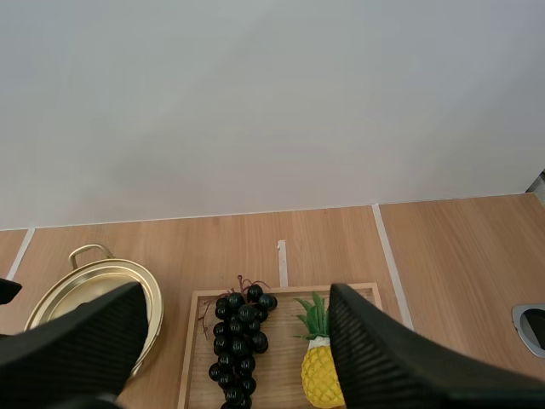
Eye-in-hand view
When you look at this picture and think about how far things are from the camera, which would you say is nearer, point (283, 369) or point (311, 180)?
A) point (311, 180) B) point (283, 369)
B
What is the depth value of point (296, 52)?
A) 19.7 in B) 28.4 in C) 13.7 in D) 9.5 in
C
need distance the pineapple @ (323, 375) to point (281, 135)
A) 22.5 in B) 43.7 in C) 11.6 in
C
Please compute the straight-line distance between point (283, 369) and point (311, 180).
A) 22.9 in B) 2.3 in C) 5.0 in D) 10.7 in
D
